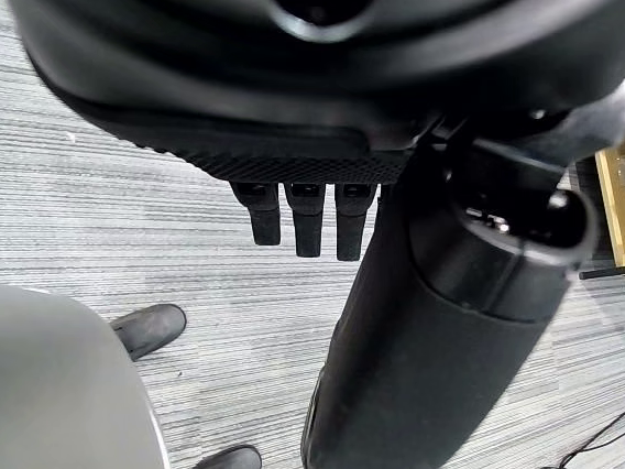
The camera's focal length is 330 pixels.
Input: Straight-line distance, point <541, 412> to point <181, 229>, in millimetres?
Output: approximately 947 millimetres
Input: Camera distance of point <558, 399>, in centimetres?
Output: approximately 83.0 centimetres
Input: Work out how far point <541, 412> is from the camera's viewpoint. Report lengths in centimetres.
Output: approximately 79.3 centimetres
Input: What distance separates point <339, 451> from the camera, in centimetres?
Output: approximately 7.7 centimetres
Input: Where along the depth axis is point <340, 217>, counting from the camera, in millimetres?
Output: approximately 146 millimetres
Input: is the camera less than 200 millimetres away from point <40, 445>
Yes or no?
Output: yes
